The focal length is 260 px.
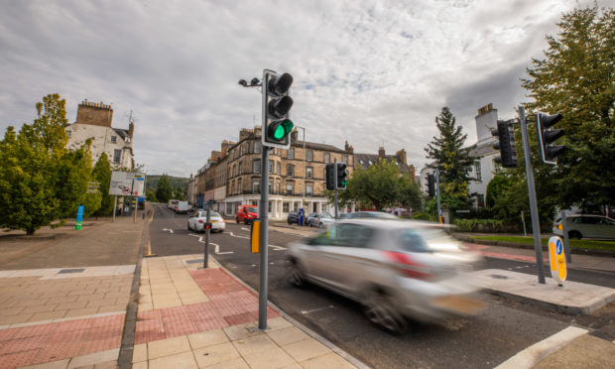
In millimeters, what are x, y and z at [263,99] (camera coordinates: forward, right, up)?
(3707, -631, 1213)

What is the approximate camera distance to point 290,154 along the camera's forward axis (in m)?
45.2

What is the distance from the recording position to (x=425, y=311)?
133 inches

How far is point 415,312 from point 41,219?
17.0 m

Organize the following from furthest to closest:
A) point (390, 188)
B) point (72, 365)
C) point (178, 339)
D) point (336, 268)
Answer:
point (390, 188) → point (336, 268) → point (178, 339) → point (72, 365)

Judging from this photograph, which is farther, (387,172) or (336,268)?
(387,172)

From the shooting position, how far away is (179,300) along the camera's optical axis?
5.02 meters

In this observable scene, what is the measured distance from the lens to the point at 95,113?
3975 cm

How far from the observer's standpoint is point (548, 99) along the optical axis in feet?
45.5

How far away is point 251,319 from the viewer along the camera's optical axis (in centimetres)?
405

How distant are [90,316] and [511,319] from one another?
6.78 meters

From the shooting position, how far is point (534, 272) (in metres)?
7.64

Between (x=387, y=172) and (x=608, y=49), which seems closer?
(x=608, y=49)

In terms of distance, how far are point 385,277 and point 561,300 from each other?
388 centimetres

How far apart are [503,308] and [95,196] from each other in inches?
1172

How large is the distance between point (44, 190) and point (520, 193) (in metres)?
24.9

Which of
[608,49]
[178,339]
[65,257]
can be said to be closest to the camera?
[178,339]

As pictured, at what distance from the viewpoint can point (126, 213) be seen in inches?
1734

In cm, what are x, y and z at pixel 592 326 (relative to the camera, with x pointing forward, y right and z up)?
(396, 436, -218)

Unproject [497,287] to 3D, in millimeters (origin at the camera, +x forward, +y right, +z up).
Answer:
(5797, 4249, -2297)

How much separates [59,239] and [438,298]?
55.9 feet

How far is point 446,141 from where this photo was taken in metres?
26.5

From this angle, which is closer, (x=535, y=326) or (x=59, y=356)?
(x=59, y=356)
